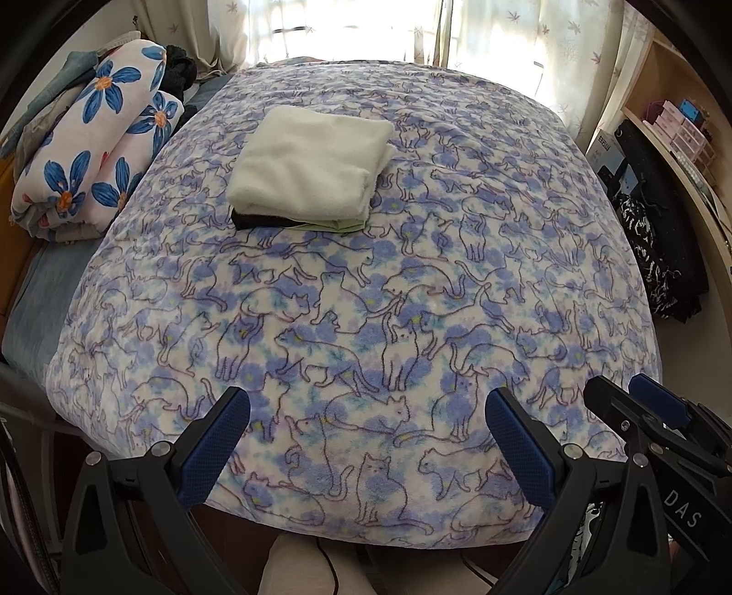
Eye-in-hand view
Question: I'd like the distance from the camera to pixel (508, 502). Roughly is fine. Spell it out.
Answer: Twenty-nine centimetres.

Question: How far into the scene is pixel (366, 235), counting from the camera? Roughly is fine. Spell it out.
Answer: Fifty centimetres.

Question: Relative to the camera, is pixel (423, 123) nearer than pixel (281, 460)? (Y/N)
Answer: N.

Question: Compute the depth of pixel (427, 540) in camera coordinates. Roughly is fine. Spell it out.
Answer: Twenty-eight centimetres.

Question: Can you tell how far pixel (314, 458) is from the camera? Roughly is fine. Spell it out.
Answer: Thirty-three centimetres.

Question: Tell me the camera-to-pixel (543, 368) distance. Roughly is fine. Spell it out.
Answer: Forty centimetres.

